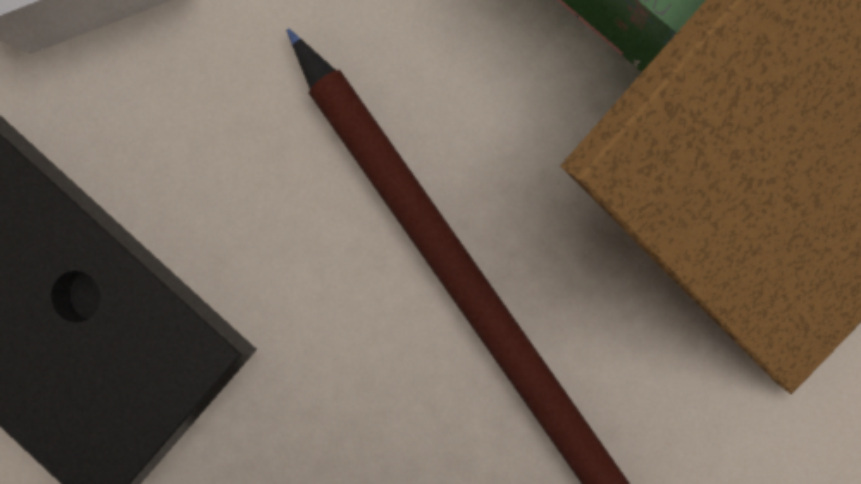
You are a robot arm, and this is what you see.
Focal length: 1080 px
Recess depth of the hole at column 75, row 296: 10 millimetres
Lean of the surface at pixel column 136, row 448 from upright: 90 deg
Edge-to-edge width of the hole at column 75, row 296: 11 millimetres
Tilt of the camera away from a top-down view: 5 deg
